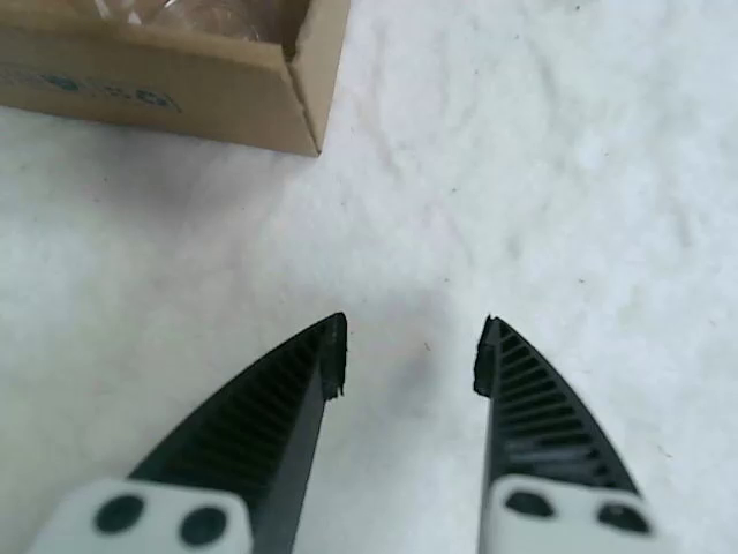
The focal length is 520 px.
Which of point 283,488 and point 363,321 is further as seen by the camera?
point 363,321

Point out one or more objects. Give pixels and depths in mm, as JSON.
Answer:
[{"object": "cardboard box", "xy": [231, 98], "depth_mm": 124}]

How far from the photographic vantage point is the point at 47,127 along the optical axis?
16.7cm

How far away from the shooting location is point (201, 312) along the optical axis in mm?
157

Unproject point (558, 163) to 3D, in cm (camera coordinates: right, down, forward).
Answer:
(5.5, -3.5, 15.8)

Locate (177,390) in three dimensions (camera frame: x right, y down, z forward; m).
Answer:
(-0.059, 0.033, 0.154)

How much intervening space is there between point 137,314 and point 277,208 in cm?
5.3

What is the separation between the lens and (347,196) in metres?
0.159

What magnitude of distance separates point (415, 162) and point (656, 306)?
8.2cm

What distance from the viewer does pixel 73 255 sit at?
0.162m

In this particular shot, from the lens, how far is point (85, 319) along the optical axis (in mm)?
159

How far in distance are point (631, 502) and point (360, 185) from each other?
112mm

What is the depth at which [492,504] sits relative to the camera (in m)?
0.073

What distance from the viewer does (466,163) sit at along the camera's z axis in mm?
159

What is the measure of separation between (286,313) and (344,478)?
0.050 metres

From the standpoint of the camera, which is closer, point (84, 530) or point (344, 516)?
point (84, 530)

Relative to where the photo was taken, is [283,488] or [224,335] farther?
[224,335]

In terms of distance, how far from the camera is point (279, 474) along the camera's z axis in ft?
0.282
